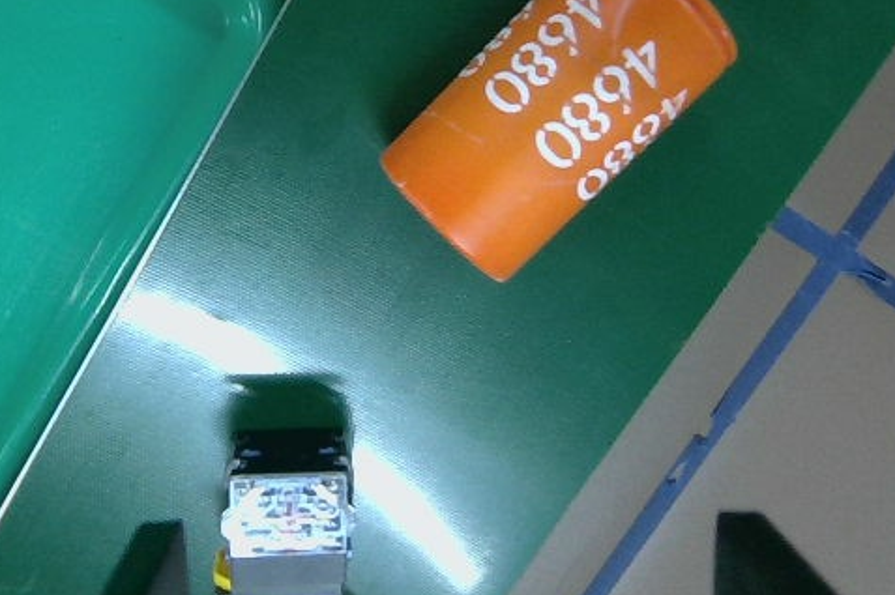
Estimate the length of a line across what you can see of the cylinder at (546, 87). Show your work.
Actual span: about 4.4 cm
Endpoints: (495, 36), (624, 165)
Span in the image = sqrt((624 - 495)^2 + (165 - 36)^2) = 182 px
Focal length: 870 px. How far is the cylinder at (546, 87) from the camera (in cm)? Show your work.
Depth = focal length * actual span / span in the image = 870 * 4.4 / 182 = 21.0 cm
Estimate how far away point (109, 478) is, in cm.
25.7
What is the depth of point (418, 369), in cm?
25.6
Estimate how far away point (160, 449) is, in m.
0.257
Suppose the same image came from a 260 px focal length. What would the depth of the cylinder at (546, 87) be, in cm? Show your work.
Depth = focal length * actual span / span in the image = 260 * 4.4 / 182 = 6.3 cm
